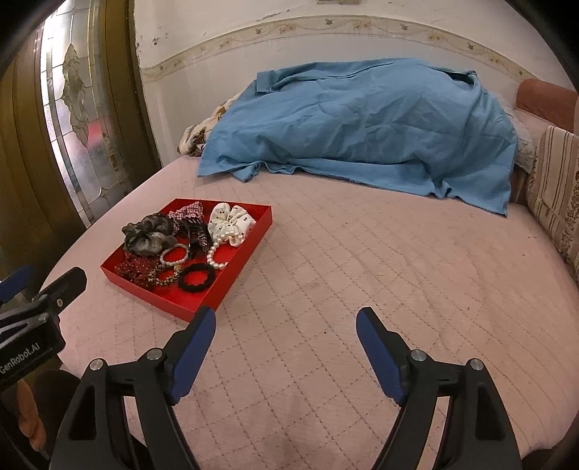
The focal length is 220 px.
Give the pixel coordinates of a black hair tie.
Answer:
(197, 277)

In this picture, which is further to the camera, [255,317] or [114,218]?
[114,218]

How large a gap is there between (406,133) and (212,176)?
556 mm

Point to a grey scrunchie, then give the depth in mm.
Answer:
[148,233], 325 mm

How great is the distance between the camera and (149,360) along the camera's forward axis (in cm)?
6.6

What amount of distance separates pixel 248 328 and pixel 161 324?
119 millimetres

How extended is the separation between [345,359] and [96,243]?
0.60 metres

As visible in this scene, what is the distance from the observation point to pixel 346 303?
26.5 cm

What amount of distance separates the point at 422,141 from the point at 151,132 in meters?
1.27

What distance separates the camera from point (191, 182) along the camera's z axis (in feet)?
1.98

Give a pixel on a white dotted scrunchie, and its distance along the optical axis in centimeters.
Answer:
(232, 219), 37.6 centimeters

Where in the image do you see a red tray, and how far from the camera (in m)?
[246, 250], 0.325 m

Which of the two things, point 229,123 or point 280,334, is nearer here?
point 280,334

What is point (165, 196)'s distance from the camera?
561 mm

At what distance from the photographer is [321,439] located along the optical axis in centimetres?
14.2

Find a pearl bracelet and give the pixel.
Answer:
(210, 255)

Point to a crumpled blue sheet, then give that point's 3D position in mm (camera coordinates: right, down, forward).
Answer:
[358, 130], at (187, -306, 489)

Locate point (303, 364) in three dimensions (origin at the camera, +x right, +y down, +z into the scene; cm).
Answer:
(1.8, 11.8, 20.6)

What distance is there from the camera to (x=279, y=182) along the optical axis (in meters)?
0.55

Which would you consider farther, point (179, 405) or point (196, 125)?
point (196, 125)

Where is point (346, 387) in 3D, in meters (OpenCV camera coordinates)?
(0.059, 0.134, 0.181)

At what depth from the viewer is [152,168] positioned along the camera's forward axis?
104.5 centimetres

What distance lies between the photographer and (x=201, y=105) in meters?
0.89
